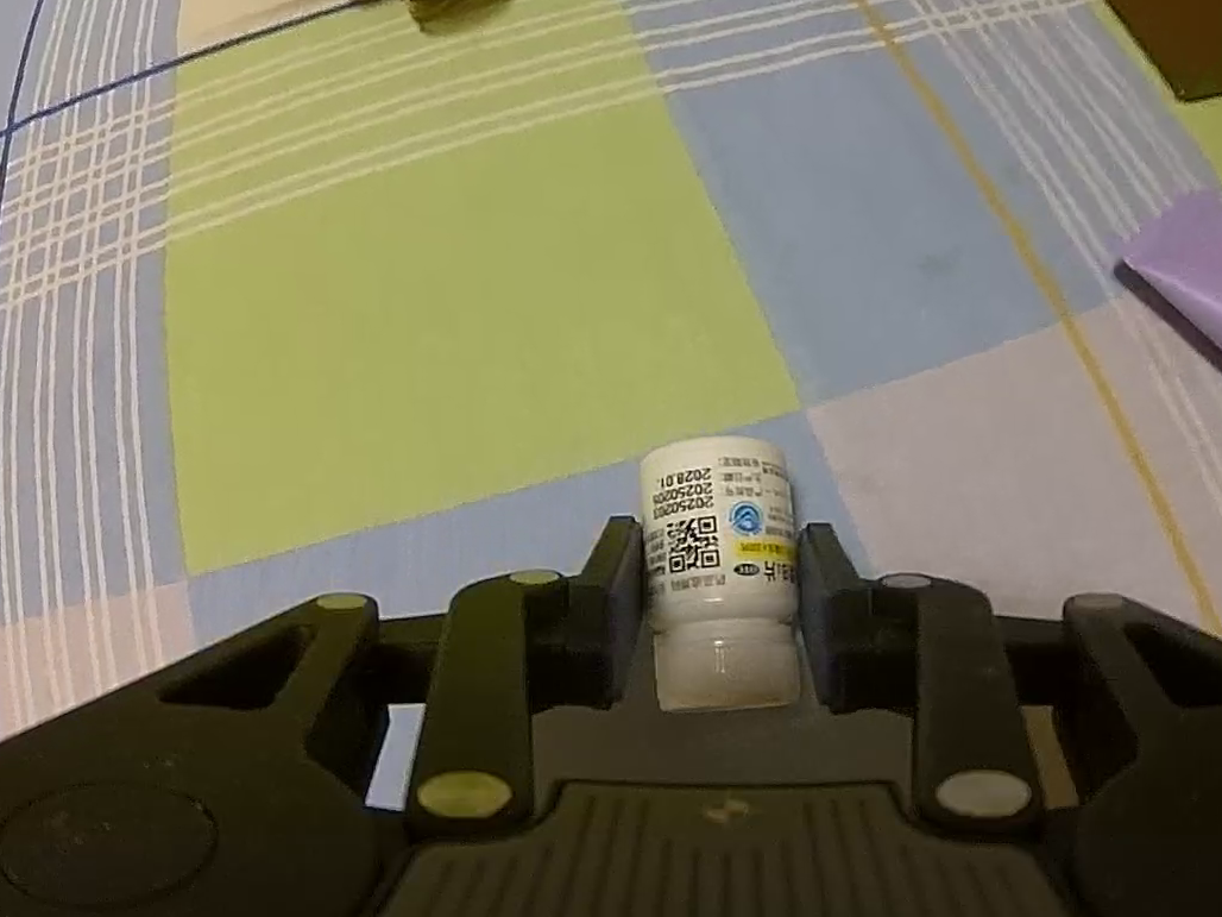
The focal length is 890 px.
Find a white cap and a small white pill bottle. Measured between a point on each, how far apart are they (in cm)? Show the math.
White cap: pixel (706, 661), depth ≈ 13.4 cm
Small white pill bottle: pixel (719, 512), depth ≈ 14.4 cm
Difference across the image ≈ 2.3 cm
Depth difference = 14.4 - 13.4 = 1.0 cm
Distance = √(difference across the image² + depth difference²) = √(2.3² + 1.0²) = 2.5 cm
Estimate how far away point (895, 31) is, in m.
0.253
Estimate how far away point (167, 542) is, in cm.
17.4
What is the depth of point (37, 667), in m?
0.156
